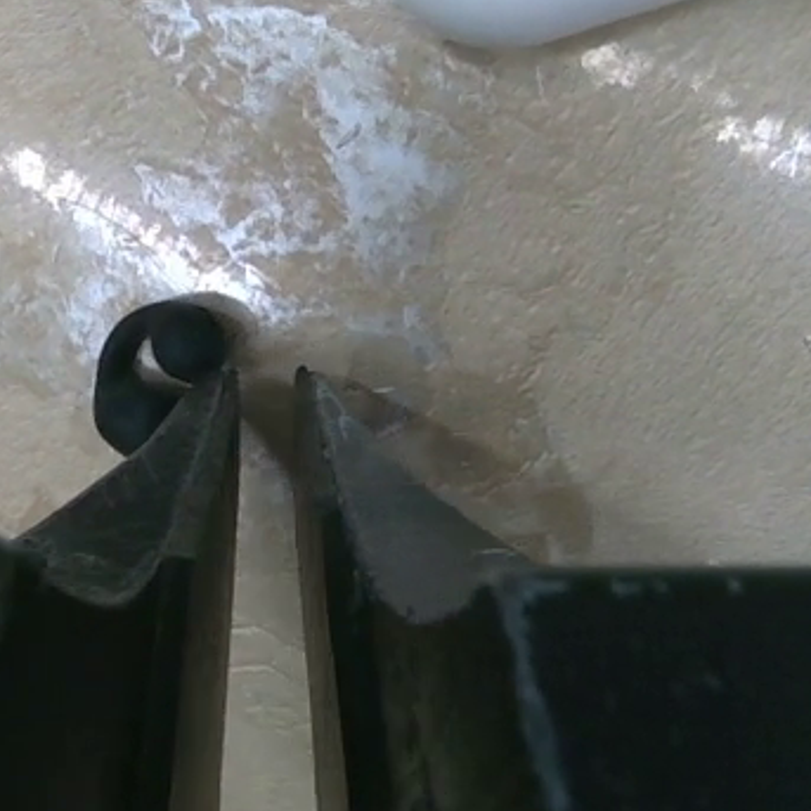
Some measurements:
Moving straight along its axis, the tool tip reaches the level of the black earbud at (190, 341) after 0.3 in.
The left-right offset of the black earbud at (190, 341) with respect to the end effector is 0.5 in left.
